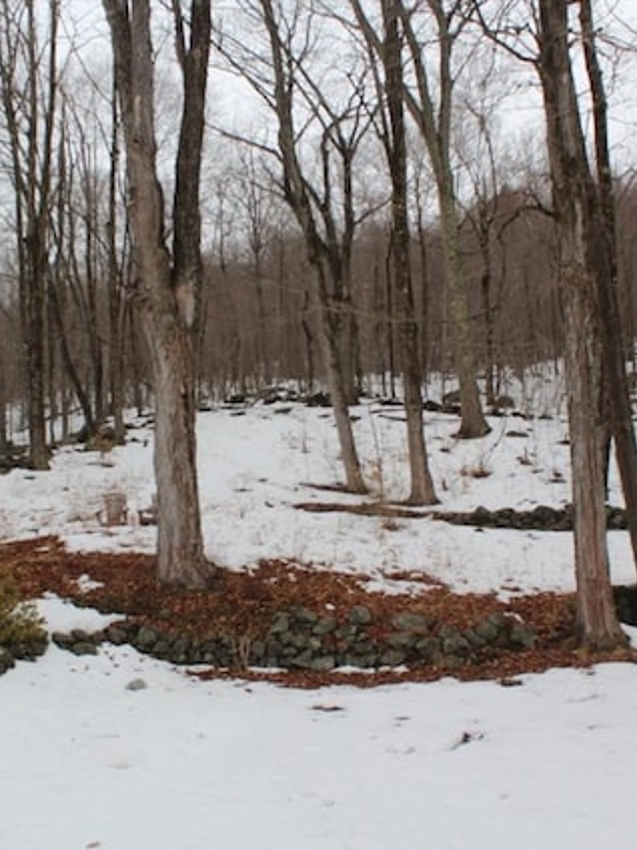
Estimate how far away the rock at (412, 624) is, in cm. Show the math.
Edges: (392, 620), (430, 625)
Real span: about 36.1 cm
Span in pixels = sqrt((430 - 392)^2 + (625 - 620)^2) = 38 px
Focal length: about 780 px
Depth = focal length * real span / span in pixels = 780 * 36.1 / 38 = 741.0 cm
